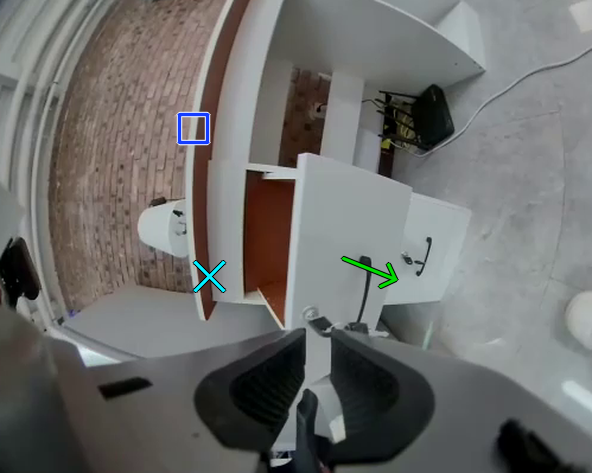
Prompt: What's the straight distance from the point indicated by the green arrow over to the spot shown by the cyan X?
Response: 472 millimetres.

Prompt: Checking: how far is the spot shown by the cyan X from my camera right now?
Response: 400 millimetres.

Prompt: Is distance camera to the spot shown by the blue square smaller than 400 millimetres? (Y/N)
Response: Y.

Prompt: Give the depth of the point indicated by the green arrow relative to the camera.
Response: 429 millimetres.

